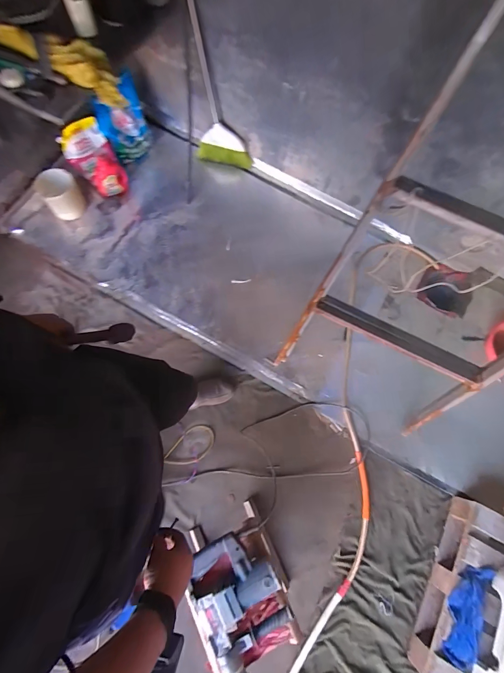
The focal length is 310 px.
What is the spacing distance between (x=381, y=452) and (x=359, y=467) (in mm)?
110

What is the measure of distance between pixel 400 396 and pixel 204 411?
0.807 m

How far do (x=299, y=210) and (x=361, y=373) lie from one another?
88.4 cm

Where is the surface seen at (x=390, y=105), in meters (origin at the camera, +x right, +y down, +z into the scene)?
(0.518, -0.863, 1.158)

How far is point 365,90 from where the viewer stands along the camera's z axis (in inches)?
45.47

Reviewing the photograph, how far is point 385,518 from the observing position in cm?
117.2

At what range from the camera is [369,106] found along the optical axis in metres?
1.195

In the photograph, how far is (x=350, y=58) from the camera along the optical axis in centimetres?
107.3

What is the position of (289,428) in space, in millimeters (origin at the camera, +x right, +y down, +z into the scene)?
(151, 371, 1253)

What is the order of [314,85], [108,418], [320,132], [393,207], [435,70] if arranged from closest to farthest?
1. [108,418]
2. [393,207]
3. [435,70]
4. [314,85]
5. [320,132]

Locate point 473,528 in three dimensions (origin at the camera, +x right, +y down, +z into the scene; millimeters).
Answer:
(766, 665, 1073)

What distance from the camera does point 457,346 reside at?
1428 mm

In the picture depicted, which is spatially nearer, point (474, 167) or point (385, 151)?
point (474, 167)

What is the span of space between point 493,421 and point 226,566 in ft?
4.244

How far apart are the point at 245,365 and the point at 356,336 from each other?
0.510 m

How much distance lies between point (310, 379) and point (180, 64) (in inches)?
59.95

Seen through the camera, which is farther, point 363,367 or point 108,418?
point 363,367

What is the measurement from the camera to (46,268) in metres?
1.437

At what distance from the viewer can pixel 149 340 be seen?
1.345m

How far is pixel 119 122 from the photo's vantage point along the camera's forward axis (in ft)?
4.999

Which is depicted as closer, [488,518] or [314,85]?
[488,518]

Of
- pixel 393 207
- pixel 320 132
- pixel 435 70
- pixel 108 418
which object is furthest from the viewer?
pixel 320 132

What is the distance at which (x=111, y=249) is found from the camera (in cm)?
150.8
